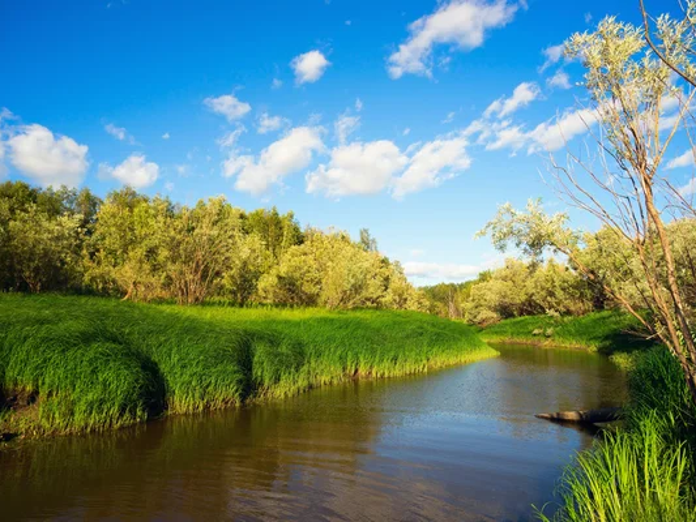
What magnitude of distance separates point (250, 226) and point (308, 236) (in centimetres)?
966

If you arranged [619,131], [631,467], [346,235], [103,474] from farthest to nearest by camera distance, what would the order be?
[346,235] → [103,474] → [631,467] → [619,131]

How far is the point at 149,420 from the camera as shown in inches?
465

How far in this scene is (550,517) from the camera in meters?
7.02

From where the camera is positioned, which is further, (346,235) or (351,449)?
(346,235)

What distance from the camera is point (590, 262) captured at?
2673 centimetres

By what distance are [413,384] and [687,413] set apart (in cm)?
1280

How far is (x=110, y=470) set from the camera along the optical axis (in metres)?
8.65

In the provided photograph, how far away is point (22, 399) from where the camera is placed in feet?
34.0

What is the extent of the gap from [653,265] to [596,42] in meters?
2.29

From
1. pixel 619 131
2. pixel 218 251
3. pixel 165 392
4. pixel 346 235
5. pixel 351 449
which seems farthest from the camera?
pixel 346 235

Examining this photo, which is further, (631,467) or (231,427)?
(231,427)

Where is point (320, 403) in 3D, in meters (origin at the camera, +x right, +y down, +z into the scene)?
(-0.86, 4.50, 14.82)

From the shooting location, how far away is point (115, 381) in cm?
1090

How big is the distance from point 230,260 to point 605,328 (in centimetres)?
2871

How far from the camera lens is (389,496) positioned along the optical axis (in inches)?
311

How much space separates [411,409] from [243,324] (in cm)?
654

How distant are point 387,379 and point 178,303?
1098cm

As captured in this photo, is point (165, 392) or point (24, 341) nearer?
point (24, 341)

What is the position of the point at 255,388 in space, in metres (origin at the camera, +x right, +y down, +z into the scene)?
(-2.94, 4.04, 14.99)

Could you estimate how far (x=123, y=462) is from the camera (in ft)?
29.7

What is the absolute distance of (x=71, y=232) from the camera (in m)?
23.0

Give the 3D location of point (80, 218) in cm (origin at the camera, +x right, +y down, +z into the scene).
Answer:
(-1354, -215, 2402)
